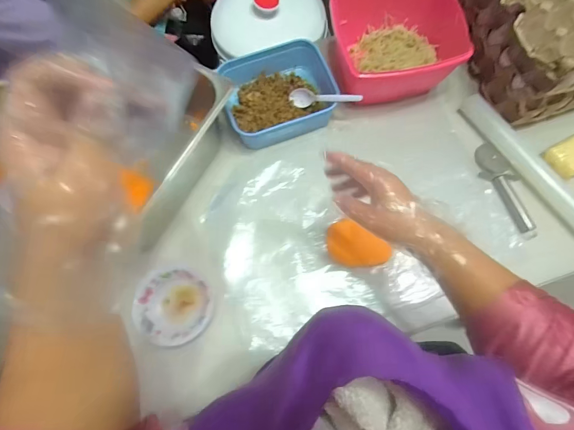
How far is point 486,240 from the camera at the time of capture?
0.553m

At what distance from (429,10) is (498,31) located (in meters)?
0.148

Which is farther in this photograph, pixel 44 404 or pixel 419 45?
pixel 419 45

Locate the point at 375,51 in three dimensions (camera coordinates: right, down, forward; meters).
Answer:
(0.175, -0.325, 0.666)

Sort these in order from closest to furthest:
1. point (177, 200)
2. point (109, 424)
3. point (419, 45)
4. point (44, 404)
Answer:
point (44, 404) < point (109, 424) < point (177, 200) < point (419, 45)

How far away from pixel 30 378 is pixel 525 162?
706 mm

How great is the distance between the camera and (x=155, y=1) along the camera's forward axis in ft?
2.462

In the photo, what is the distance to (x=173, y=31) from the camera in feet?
3.341

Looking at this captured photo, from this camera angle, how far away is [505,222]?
0.554 m

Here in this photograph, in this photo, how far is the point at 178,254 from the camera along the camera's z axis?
0.572m

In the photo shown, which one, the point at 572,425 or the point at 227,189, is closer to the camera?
the point at 572,425

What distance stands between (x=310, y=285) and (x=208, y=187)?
0.248 m

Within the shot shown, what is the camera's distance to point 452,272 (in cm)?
33.0

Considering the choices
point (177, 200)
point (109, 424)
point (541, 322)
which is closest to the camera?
point (109, 424)

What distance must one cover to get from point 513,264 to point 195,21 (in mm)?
1219

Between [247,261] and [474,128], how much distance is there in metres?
0.484

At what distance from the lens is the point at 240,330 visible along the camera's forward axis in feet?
1.761

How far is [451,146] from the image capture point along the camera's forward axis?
2.027ft

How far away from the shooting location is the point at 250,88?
26.08 inches

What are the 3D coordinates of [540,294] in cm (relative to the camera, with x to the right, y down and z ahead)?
(23.2, 7.3, 30.5)

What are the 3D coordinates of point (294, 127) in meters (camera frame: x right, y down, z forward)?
(0.014, -0.158, 0.609)

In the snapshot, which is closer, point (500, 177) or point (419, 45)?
point (500, 177)

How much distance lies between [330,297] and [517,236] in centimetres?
32.5
